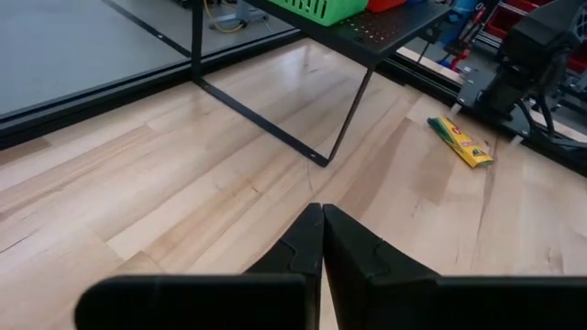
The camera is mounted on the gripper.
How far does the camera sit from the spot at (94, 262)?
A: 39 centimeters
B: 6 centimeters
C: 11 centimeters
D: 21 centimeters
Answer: D
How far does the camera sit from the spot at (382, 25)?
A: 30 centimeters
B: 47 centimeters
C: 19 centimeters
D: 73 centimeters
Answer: A
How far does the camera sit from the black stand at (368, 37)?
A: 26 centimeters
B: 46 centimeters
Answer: A
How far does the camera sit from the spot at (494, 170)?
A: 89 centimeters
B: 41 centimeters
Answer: B
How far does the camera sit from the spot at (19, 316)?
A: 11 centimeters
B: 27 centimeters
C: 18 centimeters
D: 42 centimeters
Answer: C
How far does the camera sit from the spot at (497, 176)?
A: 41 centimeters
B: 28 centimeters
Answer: A
